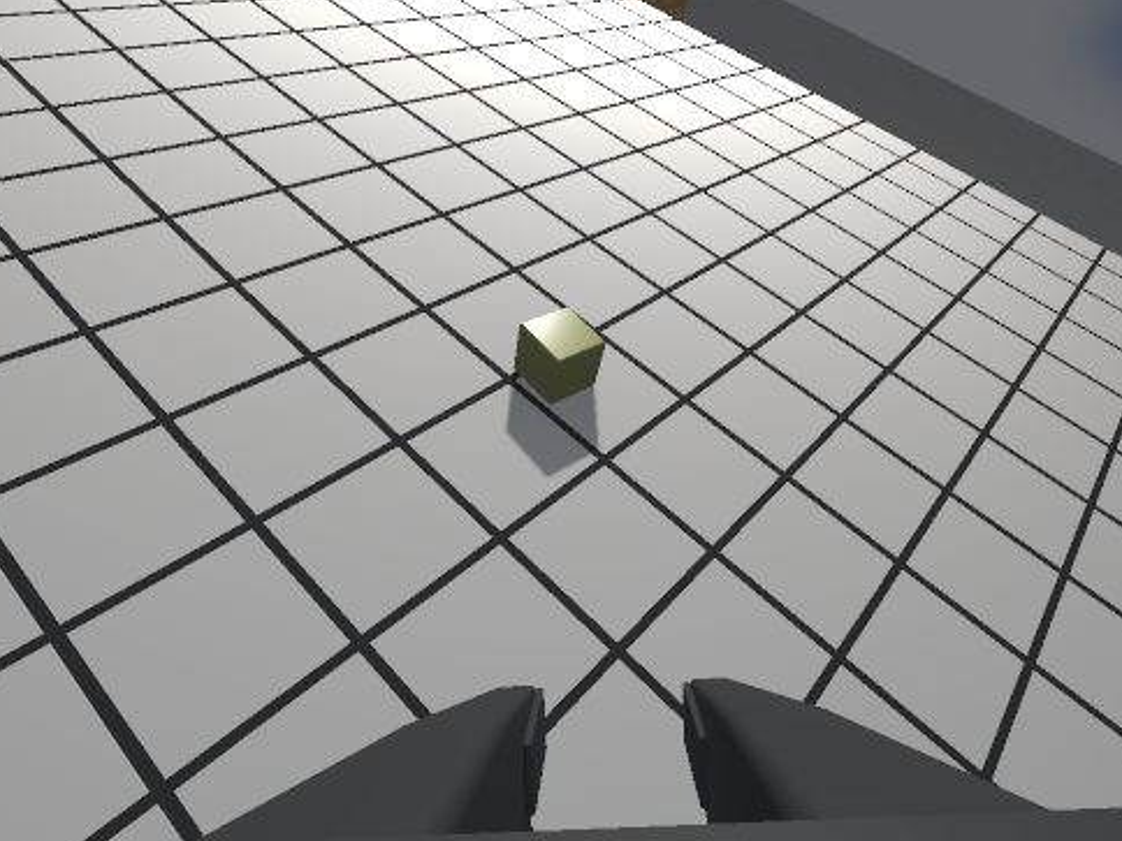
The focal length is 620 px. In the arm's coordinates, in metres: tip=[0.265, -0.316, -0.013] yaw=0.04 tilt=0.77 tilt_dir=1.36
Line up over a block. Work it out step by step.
Block: pixel (557, 355)
Going straight down, the gripper lands at: (558, 792)
Error right in the picture ≈ -0.005 m
Error up in the picture ≈ 0.125 m
Picture right, in the arm's axes = (cos(yaw), sin(yaw)) = (cos(0.04), sin(0.04)) = (0.999, 0.040)
Picture up, in the arm's axes = (-sin(yaw), cos(yaw)) = (-0.040, 0.999)
Move = error right × picture right + error up × picture up = -0.005 × (0.999, 0.040) + 0.125 × (-0.040, 0.999) = (-0.010, 0.125) m
Goal = tip + move = (0.265, -0.316) + (-0.010, 0.125) = (0.255, -0.191) m
Distance to move = √((-0.010)² + 0.125²) = 0.125 m
Already lined up (within 0.02 m)? 0.125 ≥ 0.02, so no
